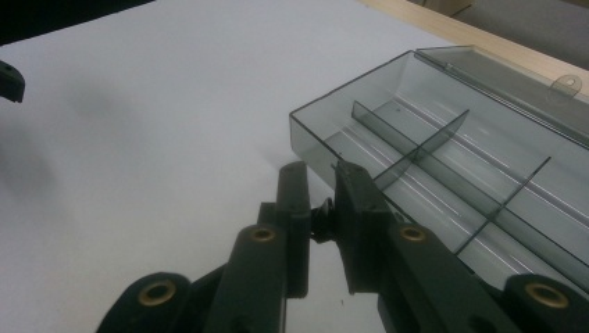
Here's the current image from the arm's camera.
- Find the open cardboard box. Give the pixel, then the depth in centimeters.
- Not in view
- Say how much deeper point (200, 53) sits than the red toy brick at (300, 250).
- Red toy brick not visible
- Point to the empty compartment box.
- (445, 139)
